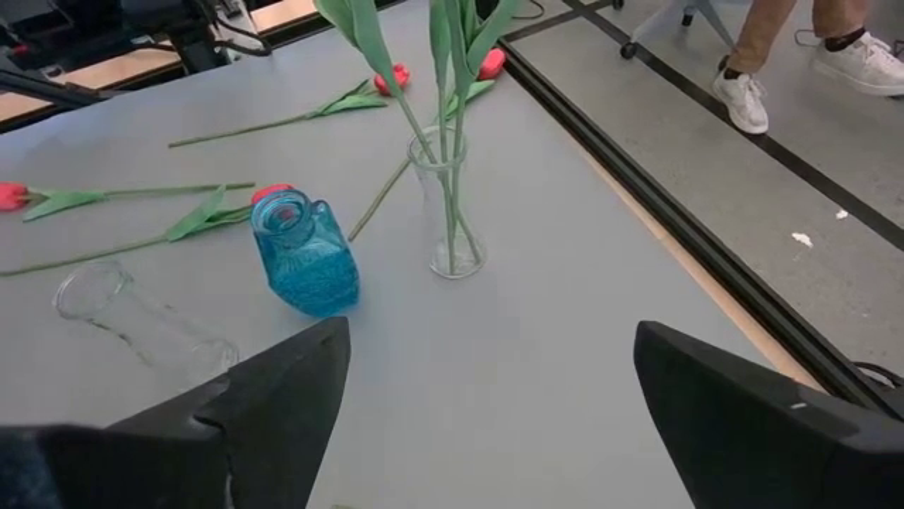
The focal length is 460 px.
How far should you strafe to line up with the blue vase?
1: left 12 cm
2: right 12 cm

1: left 12 cm

